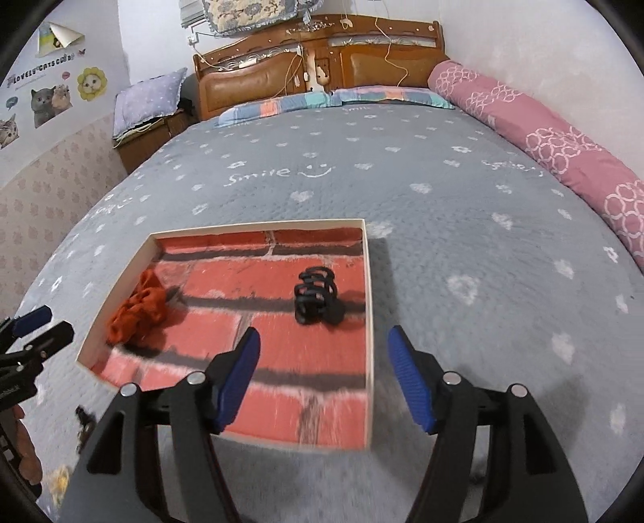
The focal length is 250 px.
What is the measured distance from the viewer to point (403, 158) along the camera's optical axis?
1.639ft

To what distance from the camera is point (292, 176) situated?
47.9 centimetres

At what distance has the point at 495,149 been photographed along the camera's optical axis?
537mm

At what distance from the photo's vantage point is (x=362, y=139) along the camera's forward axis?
2.048 feet

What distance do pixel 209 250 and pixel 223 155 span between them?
0.50 metres

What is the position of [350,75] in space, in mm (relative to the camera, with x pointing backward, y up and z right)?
(-1255, 1218, 177)

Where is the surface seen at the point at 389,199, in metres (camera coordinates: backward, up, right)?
(-0.373, 0.101, 0.105)

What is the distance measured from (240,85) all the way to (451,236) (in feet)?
5.60

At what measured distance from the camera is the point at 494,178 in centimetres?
40.3

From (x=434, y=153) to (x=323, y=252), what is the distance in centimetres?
42.6

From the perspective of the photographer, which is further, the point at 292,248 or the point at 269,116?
the point at 269,116

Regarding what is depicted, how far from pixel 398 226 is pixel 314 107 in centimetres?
106.6

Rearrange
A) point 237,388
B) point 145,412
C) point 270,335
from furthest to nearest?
point 270,335 > point 237,388 > point 145,412

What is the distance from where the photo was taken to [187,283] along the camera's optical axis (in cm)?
28.9

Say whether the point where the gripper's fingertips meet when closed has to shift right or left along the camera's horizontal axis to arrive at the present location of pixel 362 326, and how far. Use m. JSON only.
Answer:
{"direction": "right", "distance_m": 0.035}

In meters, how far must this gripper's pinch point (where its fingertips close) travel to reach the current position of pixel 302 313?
0.09

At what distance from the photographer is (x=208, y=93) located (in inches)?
52.29

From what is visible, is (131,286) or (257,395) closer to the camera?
(257,395)

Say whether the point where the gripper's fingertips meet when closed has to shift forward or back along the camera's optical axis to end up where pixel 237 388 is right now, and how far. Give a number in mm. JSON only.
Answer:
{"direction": "back", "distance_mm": 50}

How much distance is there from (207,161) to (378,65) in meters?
1.29

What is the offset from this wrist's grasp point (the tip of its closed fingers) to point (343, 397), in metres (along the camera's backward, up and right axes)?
(-0.049, -0.070, 0.015)

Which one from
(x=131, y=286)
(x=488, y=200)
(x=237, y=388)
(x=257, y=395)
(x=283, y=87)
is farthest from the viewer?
(x=283, y=87)

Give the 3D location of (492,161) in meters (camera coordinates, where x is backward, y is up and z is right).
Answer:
(-0.468, 0.253, 0.418)

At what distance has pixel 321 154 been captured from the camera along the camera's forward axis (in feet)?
1.82

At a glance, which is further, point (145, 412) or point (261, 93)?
point (261, 93)

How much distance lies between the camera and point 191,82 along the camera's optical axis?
1301 mm

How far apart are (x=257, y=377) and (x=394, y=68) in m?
1.75
